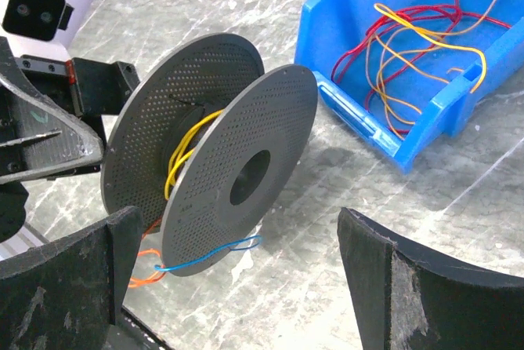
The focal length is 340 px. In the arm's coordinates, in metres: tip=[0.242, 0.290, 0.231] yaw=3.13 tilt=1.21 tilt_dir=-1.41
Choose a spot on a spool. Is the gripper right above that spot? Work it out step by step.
Spool: at (227, 155)
Spot straight below the gripper: (338, 252)
Gap right in the image ≈ -0.037 m
Gap up in the image ≈ 0.052 m
Image right, in the arm's axes = (cos(yaw), sin(yaw)) = (cos(3.13), sin(3.13)) = (-1.000, 0.012)
Image up, in the arm's axes = (-sin(yaw), cos(yaw)) = (-0.012, -1.000)
Move = gap right × image right + gap up × image up = -0.037 × (-1.000, 0.012) + 0.052 × (-0.012, -1.000) = (0.036, -0.052) m
Goal = tip + move = (0.242, 0.290) + (0.036, -0.052) = (0.278, 0.238) m
Distance to move = √(0.036² + (-0.052)²) = 0.063 m
Lined up (within 0.02 m)? 0.063 ≥ 0.02, so no
